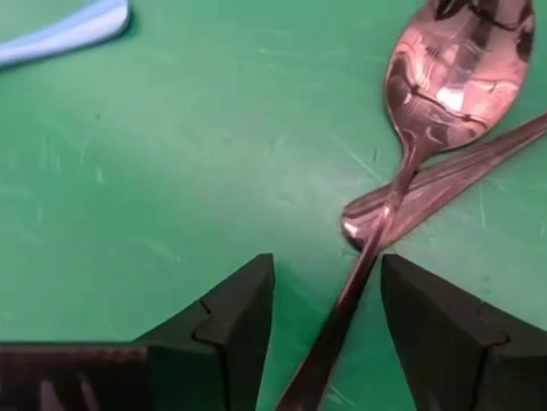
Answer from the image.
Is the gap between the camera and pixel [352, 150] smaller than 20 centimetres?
Yes.
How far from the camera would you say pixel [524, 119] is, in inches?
It's about 4.5 inches away.
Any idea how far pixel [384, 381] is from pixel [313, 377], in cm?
About 2.0 centimetres.
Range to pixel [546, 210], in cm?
It's 10.7 centimetres away.
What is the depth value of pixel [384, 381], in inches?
4.1 inches or so.
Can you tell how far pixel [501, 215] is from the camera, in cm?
The depth is 10.9 centimetres.
